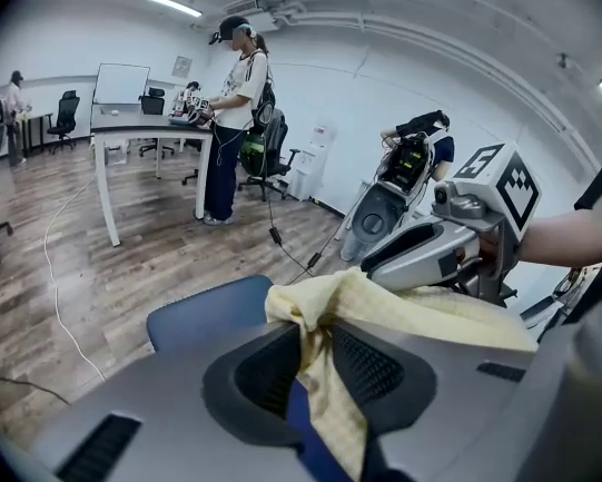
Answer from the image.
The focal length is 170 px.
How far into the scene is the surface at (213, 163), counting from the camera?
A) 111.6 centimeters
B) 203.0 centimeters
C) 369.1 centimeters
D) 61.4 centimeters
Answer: A
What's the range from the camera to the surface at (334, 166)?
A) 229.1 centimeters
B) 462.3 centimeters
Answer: A
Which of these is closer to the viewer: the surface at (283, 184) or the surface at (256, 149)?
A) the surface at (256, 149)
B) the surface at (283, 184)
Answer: A
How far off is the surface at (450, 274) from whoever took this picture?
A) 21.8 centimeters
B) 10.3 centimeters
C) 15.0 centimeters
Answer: B
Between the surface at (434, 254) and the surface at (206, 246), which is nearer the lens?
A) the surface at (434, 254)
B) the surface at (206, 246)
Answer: A
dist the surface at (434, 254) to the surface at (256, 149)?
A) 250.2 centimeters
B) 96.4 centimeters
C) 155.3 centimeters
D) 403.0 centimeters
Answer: C
